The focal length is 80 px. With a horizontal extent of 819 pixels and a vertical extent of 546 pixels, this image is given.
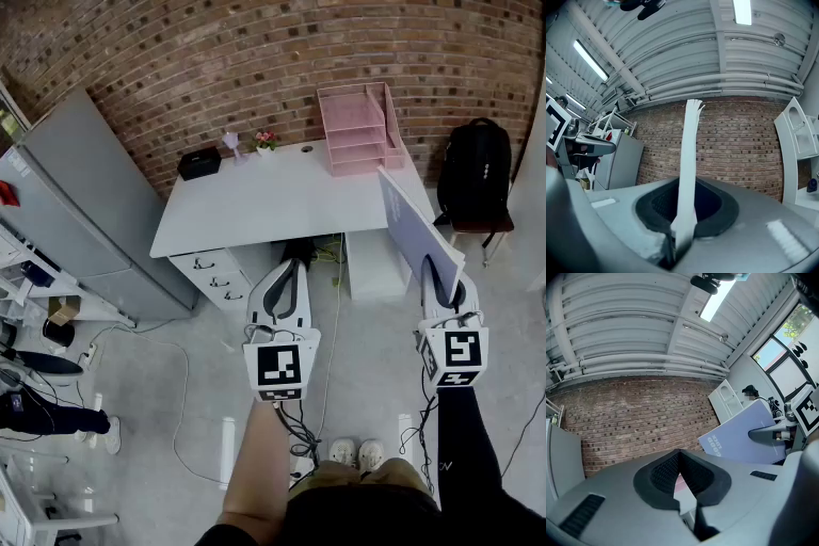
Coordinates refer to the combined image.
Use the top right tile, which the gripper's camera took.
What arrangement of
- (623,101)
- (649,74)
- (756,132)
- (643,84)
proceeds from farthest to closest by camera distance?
(623,101) → (643,84) → (649,74) → (756,132)

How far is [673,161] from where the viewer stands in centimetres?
119.0

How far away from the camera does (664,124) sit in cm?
153.3

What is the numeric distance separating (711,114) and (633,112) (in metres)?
2.133

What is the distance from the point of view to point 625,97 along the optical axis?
1.812m

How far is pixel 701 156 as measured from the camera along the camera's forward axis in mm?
1083

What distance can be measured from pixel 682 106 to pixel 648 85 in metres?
1.079

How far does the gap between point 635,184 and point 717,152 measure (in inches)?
57.11

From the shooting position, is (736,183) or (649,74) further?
(649,74)

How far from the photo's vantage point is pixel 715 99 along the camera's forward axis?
4.483 feet

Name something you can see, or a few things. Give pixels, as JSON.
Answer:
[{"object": "notebook", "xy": [689, 160]}]

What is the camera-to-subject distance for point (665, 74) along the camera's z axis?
4.725ft

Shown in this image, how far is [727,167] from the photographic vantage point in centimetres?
91.1

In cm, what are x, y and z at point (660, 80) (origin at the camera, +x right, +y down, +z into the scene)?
(-49.8, -124.9, 157.0)

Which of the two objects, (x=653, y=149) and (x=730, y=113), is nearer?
(x=730, y=113)

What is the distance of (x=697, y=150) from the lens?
1134 mm

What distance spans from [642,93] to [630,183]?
1739 mm

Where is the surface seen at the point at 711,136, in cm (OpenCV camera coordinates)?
(42.8, -0.4, 114.0)
